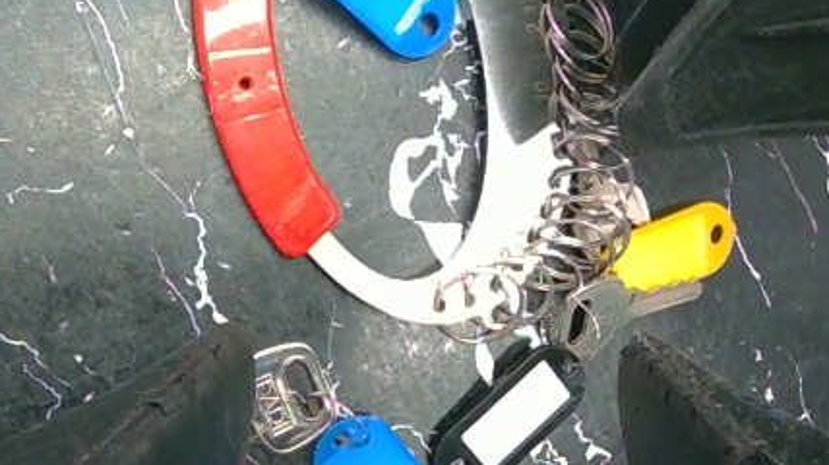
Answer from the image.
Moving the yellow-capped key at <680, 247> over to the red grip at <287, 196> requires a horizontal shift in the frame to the left.
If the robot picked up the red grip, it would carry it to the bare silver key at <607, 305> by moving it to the right in the frame.
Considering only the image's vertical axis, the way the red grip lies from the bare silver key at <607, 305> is up.
